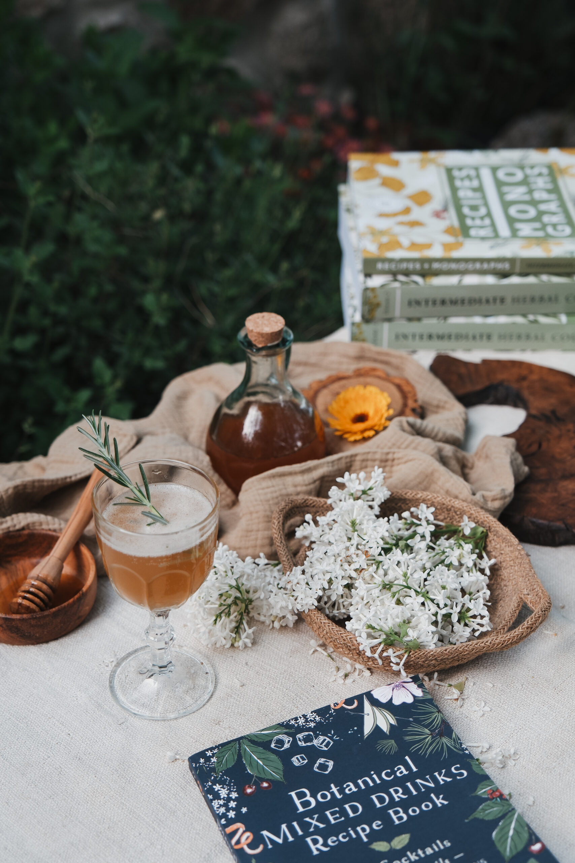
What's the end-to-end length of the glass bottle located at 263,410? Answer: approx. 5.4 inches
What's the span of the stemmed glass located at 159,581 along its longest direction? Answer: approx. 6.5 inches
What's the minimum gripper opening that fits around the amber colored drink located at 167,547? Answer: approx. 2.9 inches
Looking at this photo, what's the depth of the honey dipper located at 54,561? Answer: approx. 32.0 inches
